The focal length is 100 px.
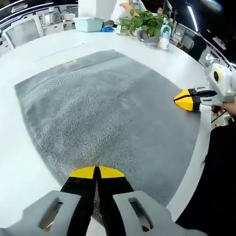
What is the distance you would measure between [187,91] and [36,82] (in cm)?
35.7

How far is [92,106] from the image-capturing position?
6.28 inches

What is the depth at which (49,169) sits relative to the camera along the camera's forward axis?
0.315 feet

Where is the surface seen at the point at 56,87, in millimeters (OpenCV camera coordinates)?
(-117, -61, 171)

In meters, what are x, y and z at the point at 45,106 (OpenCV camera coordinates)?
(-0.119, -0.020, 0.142)

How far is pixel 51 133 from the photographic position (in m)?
0.12

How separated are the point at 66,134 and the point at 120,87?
5.31 inches

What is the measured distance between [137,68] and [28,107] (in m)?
0.28

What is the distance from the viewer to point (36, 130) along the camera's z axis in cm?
11.7

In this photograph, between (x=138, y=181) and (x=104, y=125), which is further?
(x=104, y=125)

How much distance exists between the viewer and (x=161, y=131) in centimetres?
16.3

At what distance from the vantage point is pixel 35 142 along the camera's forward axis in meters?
0.11

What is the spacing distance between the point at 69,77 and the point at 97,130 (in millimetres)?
139

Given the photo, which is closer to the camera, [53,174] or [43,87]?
[53,174]

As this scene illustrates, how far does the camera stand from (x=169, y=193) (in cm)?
11.0

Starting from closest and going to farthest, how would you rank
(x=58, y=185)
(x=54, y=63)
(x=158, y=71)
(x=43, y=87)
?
(x=58, y=185)
(x=43, y=87)
(x=54, y=63)
(x=158, y=71)

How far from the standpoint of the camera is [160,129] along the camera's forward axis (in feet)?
0.54
